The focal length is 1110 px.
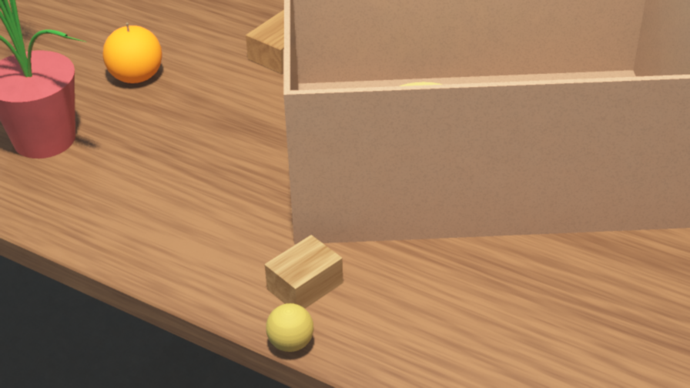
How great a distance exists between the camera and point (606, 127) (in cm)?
95.6

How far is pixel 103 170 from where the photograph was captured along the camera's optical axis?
1120 mm

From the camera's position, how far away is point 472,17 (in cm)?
117.6

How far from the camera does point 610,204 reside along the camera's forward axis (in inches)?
39.91

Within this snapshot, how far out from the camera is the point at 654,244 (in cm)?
102.1

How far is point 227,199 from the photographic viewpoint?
108.3cm

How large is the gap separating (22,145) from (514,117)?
50.3 centimetres

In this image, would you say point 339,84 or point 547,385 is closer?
point 547,385

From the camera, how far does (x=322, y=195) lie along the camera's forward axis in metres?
0.993

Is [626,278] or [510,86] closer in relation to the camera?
[510,86]

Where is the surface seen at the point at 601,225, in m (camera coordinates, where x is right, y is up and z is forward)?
(0.238, -0.030, 1.031)

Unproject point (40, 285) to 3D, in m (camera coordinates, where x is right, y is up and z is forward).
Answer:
(-0.528, -0.160, 1.931)

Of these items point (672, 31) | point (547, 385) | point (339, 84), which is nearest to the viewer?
point (547, 385)

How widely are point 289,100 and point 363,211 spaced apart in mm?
140

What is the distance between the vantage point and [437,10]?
116.9cm

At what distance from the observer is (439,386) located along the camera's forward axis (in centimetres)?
90.1

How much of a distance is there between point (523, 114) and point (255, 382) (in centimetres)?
93.8

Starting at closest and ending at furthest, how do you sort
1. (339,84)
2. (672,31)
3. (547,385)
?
(547,385)
(672,31)
(339,84)

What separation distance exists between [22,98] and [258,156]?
23.7 centimetres

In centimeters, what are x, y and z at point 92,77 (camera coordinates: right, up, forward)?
(-28.3, 13.1, 124.6)

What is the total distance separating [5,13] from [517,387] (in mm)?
584

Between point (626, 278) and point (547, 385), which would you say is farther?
point (626, 278)

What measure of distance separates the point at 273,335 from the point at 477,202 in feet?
0.752
